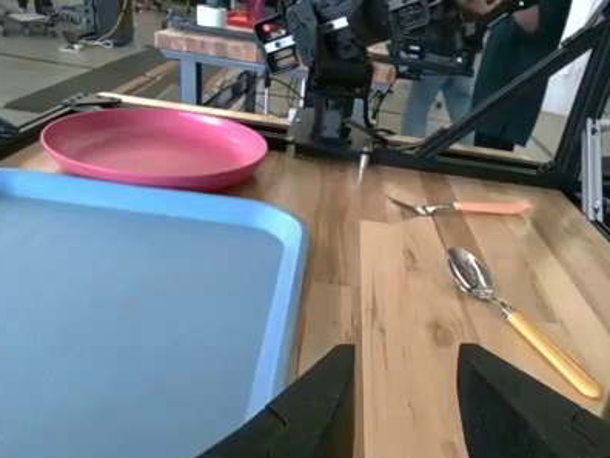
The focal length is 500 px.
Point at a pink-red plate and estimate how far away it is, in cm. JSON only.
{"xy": [153, 147], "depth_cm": 65.9}
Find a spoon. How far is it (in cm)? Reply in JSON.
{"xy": [472, 272], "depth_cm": 47.2}
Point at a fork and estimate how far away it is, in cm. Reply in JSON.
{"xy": [509, 208], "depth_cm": 65.6}
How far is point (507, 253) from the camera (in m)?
0.551
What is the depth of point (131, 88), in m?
3.928
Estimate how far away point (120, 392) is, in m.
0.300
